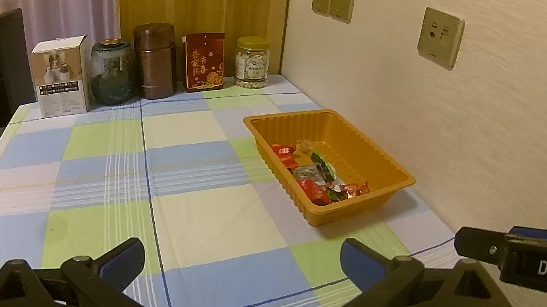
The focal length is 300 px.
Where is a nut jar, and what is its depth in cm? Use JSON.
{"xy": [252, 61], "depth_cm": 80.6}
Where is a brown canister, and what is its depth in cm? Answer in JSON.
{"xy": [153, 59], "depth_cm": 71.1}
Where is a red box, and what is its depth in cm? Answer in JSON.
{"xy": [204, 61], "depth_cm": 76.4}
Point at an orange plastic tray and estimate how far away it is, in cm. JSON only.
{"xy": [371, 151], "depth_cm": 51.8}
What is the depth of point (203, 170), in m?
0.536
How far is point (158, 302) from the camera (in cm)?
32.1
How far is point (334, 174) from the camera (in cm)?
50.2
